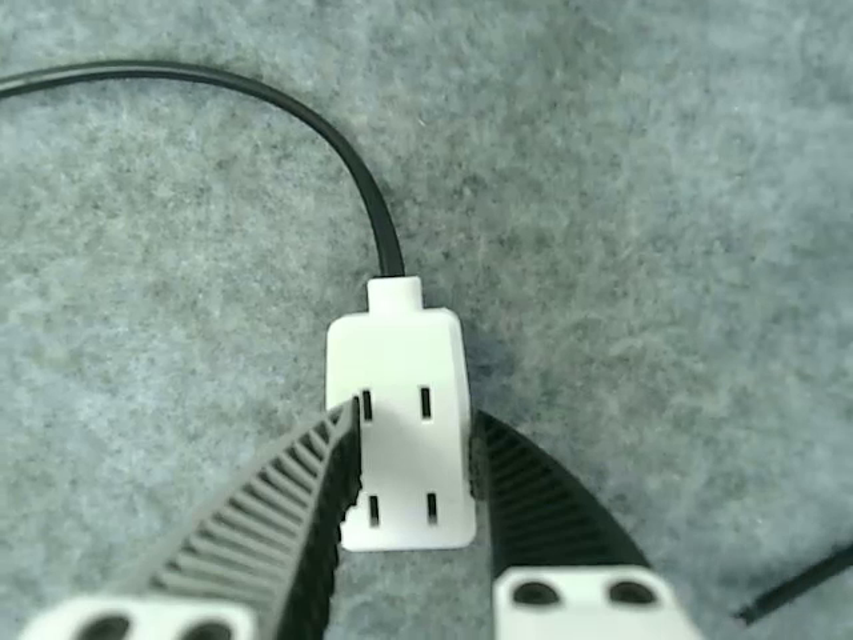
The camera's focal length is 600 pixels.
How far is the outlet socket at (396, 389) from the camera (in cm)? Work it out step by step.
Physical size ≈ 5.5 cm
Opposite edges: (389, 279), (408, 549)
Size in pixels = √((408 − 389)² + (549 − 279)²) = 271 px
Depth = focal length × physical size / size in pixels = 600 × 5.5 / 271 = 12.2 cm
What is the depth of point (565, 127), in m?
0.14
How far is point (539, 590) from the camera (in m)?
0.08
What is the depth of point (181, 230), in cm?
13.3
